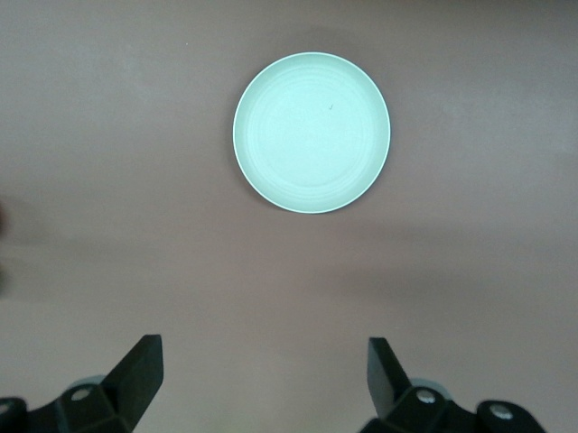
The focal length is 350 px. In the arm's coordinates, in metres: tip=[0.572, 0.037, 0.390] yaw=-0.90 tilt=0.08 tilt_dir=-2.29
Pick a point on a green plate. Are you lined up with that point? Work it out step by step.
Green plate: at (312, 132)
Where the gripper would land: (278, 208)
Error right in the picture ≈ 0.053 m
Error up in the picture ≈ 0.116 m
Picture right, in the arm's axes = (cos(yaw), sin(yaw)) = (cos(-0.90), sin(-0.90)) = (0.622, -0.783)
Picture up, in the arm's axes = (-sin(yaw), cos(yaw)) = (0.783, 0.622)
Move = error right × picture right + error up × picture up = 0.053 × (0.622, -0.783) + 0.116 × (0.783, 0.622) = (0.124, 0.031) m
Target = tip + move = (0.572, 0.037) + (0.124, 0.031) = (0.696, 0.068) m
Length of the move = √(0.124² + 0.031²) = 0.128 m
Lined up (within 0.02 m)? 0.128 ≥ 0.02, so no
